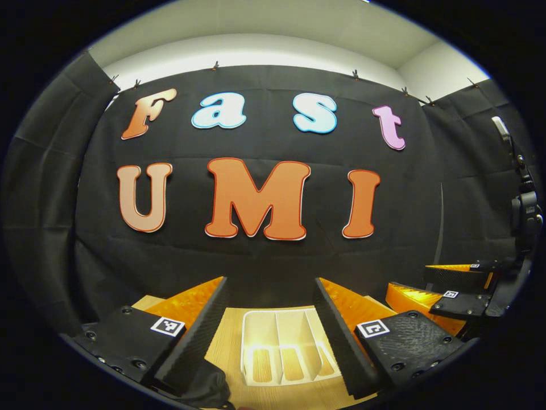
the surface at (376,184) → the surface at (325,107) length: 0.419 m
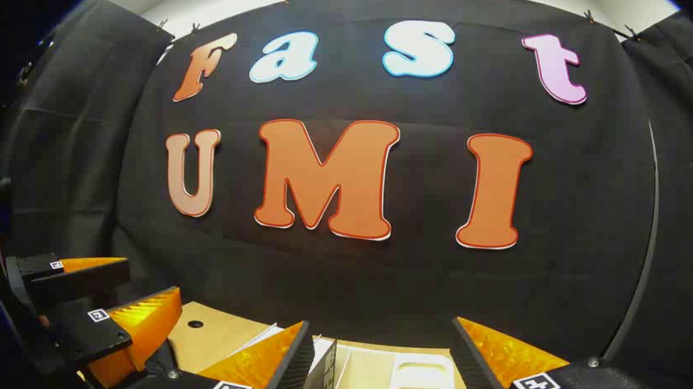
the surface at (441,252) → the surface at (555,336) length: 0.499 m
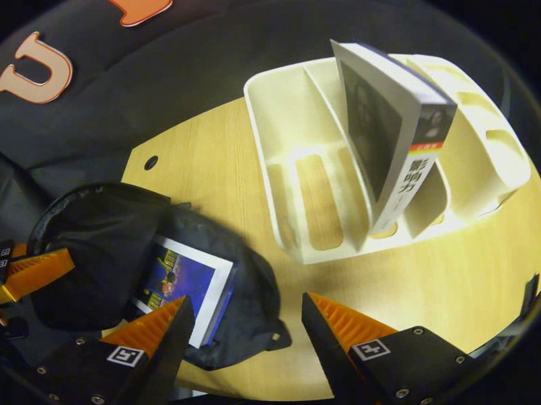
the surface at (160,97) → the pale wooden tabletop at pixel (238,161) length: 0.315 m
